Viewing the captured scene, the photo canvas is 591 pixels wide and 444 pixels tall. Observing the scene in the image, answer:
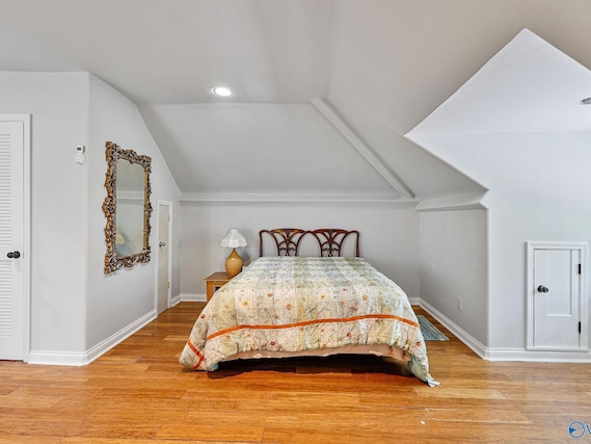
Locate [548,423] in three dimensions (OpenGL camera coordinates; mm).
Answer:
(1510, -1199, -1698)

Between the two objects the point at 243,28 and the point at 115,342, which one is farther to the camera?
the point at 115,342

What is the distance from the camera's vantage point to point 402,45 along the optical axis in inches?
67.0

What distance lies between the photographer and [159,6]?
66.3 inches

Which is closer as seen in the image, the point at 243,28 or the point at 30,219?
the point at 243,28

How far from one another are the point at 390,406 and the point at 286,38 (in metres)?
2.55

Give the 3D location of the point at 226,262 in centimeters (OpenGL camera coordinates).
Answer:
(-94, -56, -398)

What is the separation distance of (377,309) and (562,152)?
6.58 ft

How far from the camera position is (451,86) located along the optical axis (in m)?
1.82

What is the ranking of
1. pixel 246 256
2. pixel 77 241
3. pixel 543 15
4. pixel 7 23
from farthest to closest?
pixel 246 256, pixel 77 241, pixel 7 23, pixel 543 15

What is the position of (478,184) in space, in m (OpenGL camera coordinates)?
(1.60, 0.33, -2.50)

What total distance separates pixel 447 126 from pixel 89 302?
3324 millimetres

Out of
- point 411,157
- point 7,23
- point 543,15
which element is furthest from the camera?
point 411,157

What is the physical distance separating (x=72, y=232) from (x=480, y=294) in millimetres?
3617

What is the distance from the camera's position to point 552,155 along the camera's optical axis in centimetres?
236

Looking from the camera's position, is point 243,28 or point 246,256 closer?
point 243,28

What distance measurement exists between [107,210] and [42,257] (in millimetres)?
606

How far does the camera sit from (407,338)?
84.6 inches

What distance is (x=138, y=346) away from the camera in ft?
8.96

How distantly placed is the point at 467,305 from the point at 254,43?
9.82ft

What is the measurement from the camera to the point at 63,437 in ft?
5.30

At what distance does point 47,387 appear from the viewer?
2075 millimetres

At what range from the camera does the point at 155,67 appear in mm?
2373
